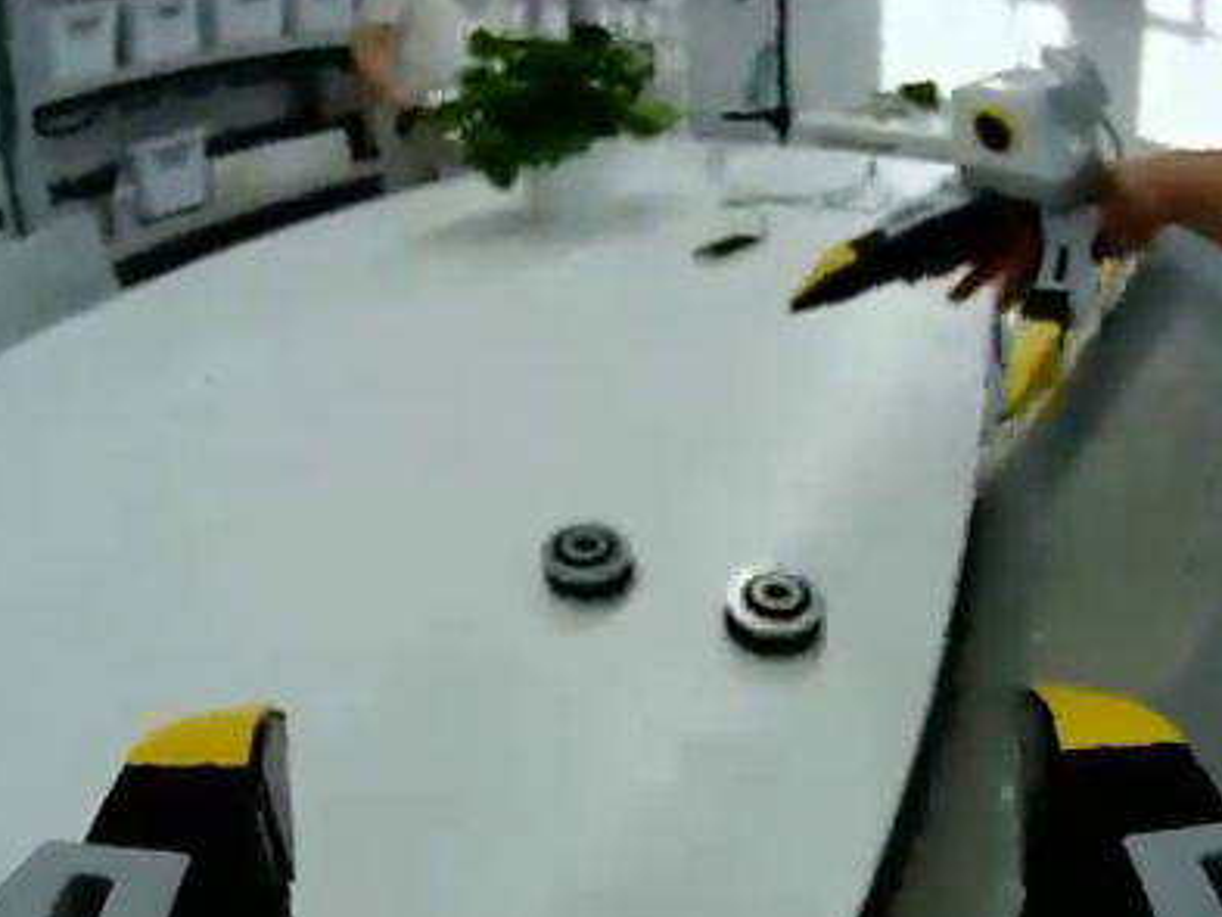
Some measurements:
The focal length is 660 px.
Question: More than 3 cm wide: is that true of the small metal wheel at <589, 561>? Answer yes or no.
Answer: yes

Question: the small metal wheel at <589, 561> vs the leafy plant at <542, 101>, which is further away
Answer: the leafy plant

